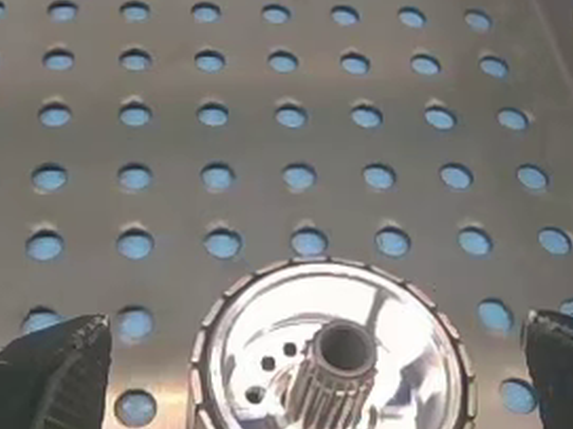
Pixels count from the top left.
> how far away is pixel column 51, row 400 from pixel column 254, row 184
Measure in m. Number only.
0.116
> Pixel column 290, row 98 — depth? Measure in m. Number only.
0.206
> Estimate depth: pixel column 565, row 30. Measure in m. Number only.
0.227
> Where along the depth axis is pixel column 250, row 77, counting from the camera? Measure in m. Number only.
0.208
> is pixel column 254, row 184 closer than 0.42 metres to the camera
Yes.
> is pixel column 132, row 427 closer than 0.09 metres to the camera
No.
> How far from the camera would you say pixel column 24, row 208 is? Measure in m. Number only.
0.175
